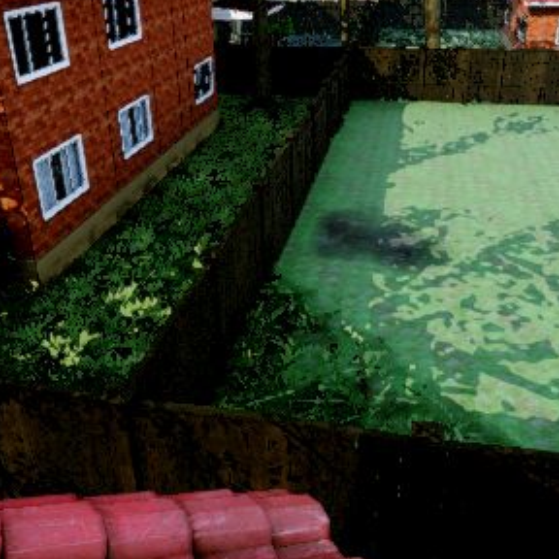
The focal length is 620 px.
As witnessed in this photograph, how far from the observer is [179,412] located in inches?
281

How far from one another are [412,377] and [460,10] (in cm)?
4251

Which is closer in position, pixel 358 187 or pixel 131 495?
pixel 131 495

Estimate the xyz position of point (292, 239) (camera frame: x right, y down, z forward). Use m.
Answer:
(0.33, -1.09, 15.81)

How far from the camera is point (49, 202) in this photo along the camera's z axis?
45.8ft

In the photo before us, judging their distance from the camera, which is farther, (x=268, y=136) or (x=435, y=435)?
(x=268, y=136)

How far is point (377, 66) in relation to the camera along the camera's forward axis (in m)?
27.0

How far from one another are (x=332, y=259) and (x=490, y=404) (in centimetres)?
551

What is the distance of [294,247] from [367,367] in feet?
15.9

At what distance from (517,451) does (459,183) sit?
13.6 m

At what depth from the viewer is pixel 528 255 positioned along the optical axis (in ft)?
48.6

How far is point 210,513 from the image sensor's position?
3.64m

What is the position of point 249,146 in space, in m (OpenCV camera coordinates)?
(-1.08, -4.88, 21.97)

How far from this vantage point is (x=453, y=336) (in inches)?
478

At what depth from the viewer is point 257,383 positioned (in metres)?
11.0

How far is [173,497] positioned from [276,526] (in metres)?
0.63

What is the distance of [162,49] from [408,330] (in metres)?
11.9

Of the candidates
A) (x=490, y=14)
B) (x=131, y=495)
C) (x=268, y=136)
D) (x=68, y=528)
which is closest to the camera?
(x=68, y=528)

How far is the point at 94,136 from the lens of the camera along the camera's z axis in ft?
50.0

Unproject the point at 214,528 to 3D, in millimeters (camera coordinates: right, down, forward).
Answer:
(-350, 1322, 3566)

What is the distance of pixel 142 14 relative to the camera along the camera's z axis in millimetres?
16976

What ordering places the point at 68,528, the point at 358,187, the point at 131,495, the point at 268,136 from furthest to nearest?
the point at 268,136 → the point at 358,187 → the point at 131,495 → the point at 68,528

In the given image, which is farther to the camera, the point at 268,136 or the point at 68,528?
the point at 268,136
